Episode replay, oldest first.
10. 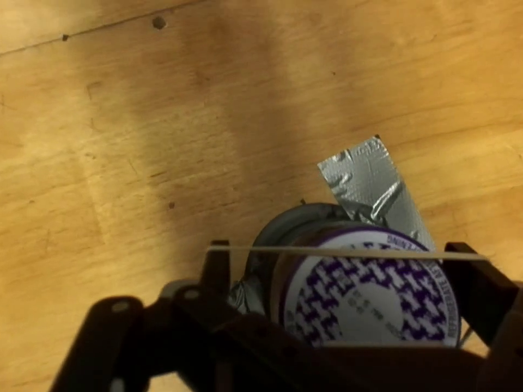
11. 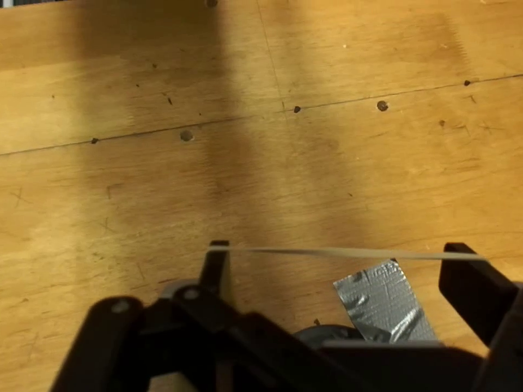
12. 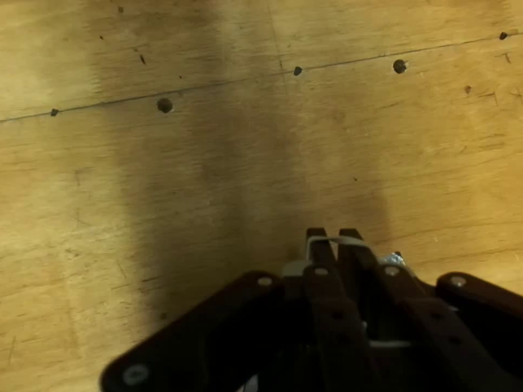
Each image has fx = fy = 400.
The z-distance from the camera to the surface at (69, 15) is 250 millimeters.
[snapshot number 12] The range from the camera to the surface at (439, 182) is 259 millimeters.
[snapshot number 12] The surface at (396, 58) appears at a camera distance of 261 millimeters.
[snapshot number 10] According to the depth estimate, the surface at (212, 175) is 280 millimeters from the camera.
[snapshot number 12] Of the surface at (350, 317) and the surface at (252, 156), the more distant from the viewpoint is the surface at (252, 156).
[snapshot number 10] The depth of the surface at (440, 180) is 277 millimeters.
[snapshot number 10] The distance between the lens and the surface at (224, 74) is 282 millimeters.
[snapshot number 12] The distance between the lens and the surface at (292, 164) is 254 millimeters.
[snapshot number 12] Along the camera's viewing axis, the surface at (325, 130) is 256 millimeters out.
